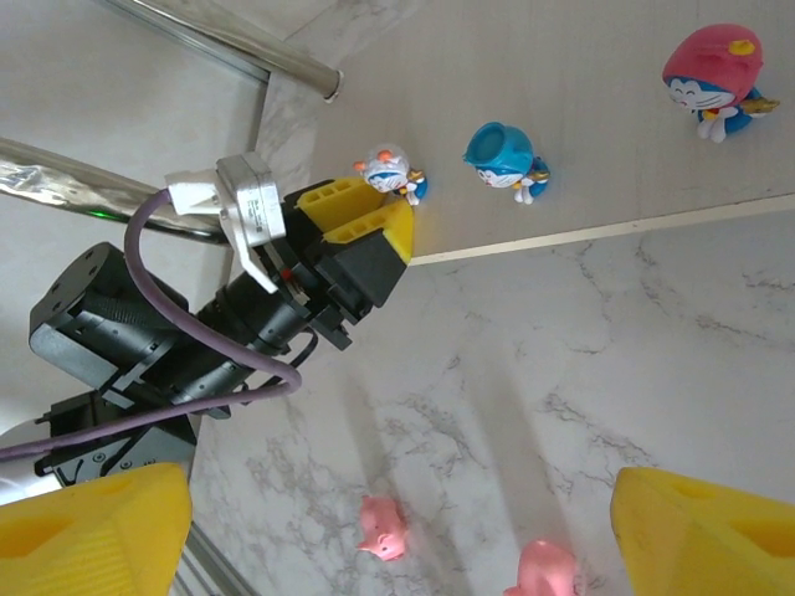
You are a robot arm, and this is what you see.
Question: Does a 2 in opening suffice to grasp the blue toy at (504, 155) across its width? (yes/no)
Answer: Yes

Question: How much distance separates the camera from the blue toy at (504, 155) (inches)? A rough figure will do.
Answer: ~9 in

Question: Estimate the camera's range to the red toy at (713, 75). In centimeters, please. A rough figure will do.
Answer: ~16 cm

